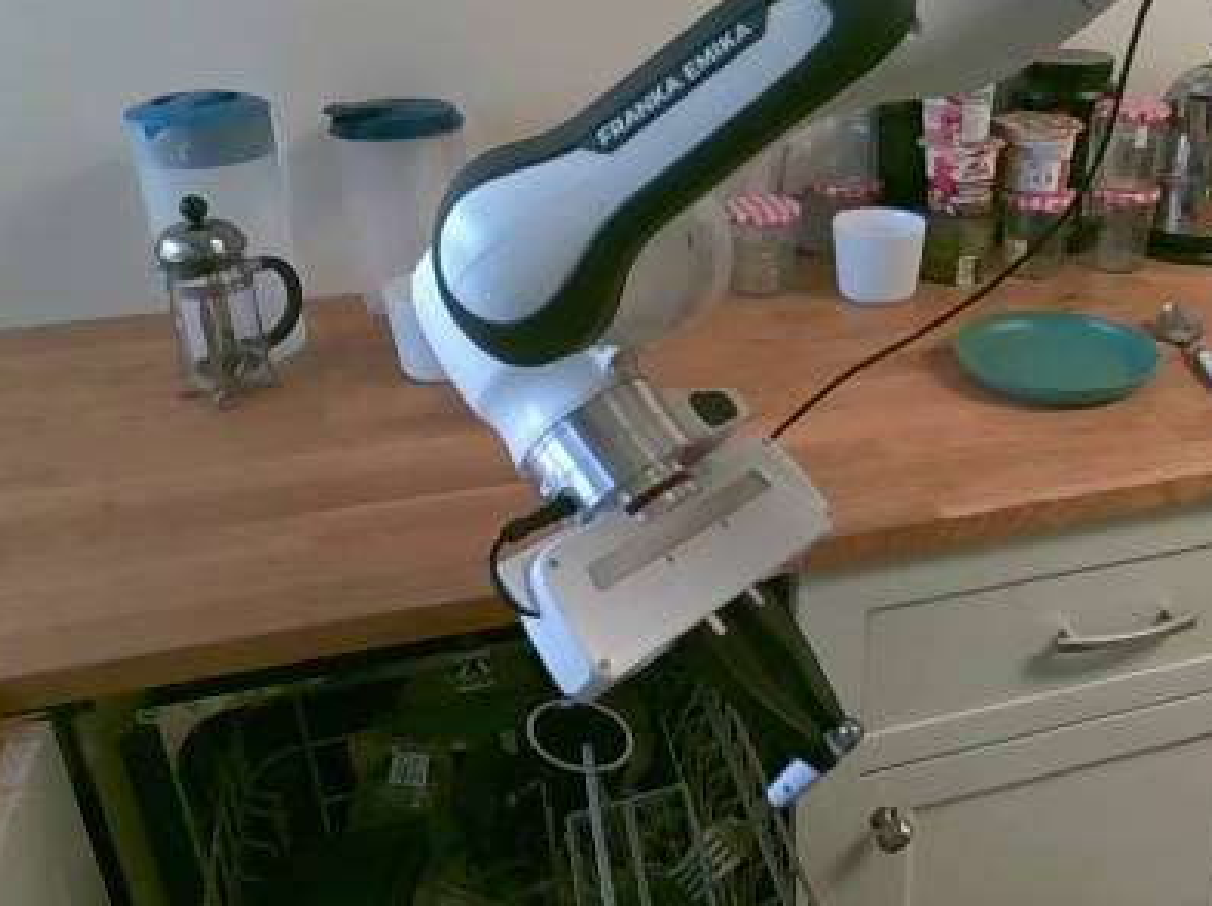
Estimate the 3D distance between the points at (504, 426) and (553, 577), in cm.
10.5
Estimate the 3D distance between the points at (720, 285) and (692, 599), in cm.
16.9
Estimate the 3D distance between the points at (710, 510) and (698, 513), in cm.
0.9
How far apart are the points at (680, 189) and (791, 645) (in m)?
0.26
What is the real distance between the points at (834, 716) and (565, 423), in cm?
21.0
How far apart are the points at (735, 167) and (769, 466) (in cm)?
23.1
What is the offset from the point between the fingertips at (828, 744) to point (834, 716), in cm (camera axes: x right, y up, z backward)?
0.3, 1.5, 0.2
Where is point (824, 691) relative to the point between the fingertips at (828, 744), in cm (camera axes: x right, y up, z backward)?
-0.1, 2.7, -0.4
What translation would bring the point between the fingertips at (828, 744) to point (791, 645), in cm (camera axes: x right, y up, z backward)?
-1.9, 5.0, -1.1
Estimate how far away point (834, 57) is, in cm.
51.2
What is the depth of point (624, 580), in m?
0.62
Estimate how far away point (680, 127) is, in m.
0.53
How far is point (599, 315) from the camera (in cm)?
56.1
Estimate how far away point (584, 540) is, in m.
0.62
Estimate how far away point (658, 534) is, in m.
0.65
